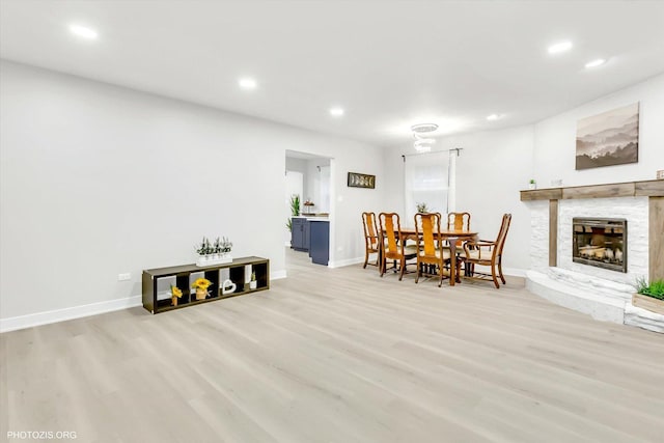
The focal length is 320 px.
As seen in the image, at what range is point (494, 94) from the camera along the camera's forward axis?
3.94 meters

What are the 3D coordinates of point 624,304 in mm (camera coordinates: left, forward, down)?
(-2985, 3230, 848)

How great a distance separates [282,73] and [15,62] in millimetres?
2551

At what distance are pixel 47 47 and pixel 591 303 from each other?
5834 millimetres

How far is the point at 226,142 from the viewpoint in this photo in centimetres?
457

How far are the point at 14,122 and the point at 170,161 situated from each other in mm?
1417

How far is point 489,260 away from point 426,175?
2.56m

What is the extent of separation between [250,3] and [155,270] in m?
3.05

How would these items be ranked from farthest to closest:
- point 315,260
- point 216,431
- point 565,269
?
point 315,260 > point 565,269 > point 216,431

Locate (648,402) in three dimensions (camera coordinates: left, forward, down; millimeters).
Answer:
(-1870, 1864, 1065)

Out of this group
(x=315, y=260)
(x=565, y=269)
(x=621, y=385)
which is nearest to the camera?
(x=621, y=385)

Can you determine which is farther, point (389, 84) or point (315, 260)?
point (315, 260)

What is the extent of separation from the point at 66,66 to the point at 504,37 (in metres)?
4.10

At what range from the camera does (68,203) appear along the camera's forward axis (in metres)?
3.32

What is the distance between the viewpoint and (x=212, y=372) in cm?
220

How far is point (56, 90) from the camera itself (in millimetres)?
3262

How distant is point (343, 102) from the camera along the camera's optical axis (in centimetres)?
422

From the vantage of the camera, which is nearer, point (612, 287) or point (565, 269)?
point (612, 287)

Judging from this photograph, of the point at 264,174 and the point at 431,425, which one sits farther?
the point at 264,174

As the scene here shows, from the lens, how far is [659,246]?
3.38 meters

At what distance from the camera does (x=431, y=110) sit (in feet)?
15.0

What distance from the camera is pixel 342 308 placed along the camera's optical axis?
12.0 feet

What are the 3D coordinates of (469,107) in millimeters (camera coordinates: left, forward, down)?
(-1922, 4418, -1595)
